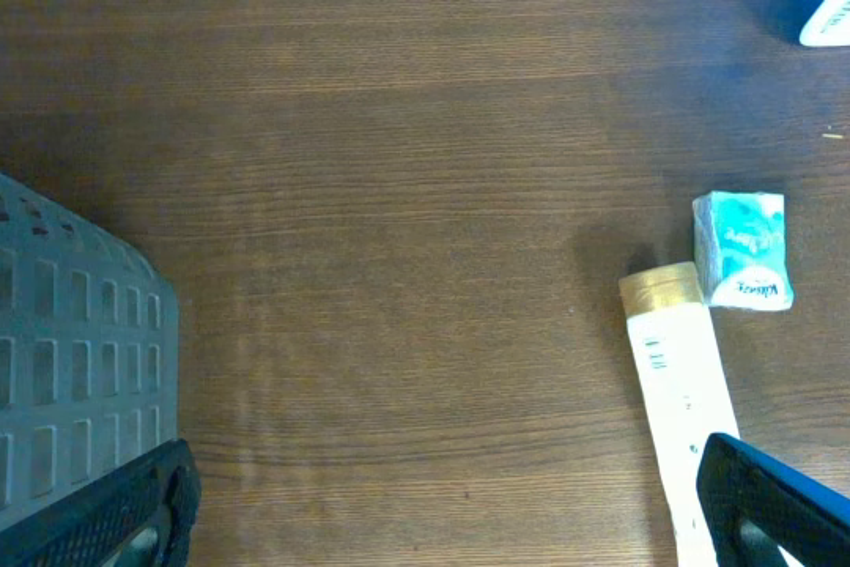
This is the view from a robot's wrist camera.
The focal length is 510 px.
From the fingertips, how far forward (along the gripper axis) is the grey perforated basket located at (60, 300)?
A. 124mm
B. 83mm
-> A
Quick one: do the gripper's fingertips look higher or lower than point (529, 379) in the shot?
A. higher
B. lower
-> B
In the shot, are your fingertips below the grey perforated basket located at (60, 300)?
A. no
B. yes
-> B
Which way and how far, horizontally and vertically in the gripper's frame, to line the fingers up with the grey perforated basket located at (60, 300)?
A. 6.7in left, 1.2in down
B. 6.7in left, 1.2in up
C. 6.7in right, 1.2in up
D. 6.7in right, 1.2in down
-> A
